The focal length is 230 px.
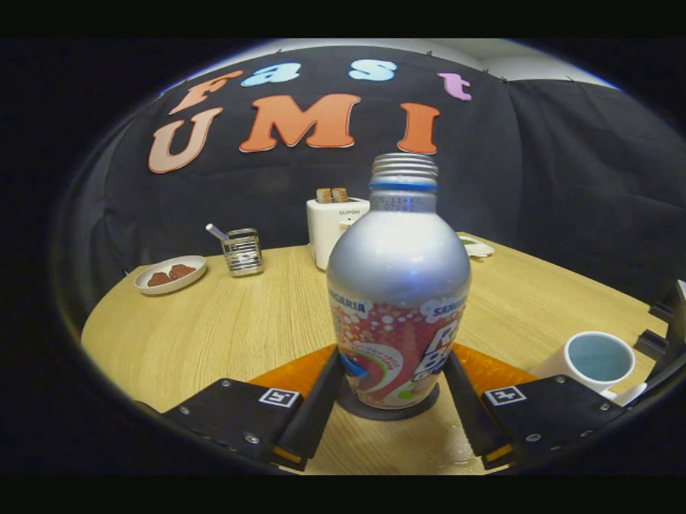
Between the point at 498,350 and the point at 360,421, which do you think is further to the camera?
the point at 498,350

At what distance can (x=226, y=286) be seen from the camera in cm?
35.4

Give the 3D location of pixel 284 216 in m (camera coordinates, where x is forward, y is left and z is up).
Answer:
(0.629, 0.164, 0.127)

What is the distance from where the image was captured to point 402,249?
7.7cm

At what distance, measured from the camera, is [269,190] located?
59.0 centimetres

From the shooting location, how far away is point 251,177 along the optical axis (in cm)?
56.6

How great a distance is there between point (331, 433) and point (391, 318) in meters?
0.13

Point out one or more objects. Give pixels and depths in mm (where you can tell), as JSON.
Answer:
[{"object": "small white dish", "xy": [476, 248]}, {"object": "orange mat", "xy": [494, 371]}, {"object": "dark round coaster", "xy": [387, 414]}, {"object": "white toaster", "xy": [334, 228], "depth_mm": 386}, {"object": "white cup", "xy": [598, 357]}, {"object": "wooden table", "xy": [244, 321]}]

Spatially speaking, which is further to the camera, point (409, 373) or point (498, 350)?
point (498, 350)

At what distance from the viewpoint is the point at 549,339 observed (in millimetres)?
175

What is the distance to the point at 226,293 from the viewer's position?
33.2cm

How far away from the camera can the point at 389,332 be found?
0.268 ft

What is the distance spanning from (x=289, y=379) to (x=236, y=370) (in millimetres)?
139

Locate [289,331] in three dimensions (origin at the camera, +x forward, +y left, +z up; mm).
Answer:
(243, 62, -93)

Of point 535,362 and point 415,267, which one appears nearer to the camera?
point 415,267

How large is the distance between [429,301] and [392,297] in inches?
0.52

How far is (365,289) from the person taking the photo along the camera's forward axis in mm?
79

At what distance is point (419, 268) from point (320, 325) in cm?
20.1
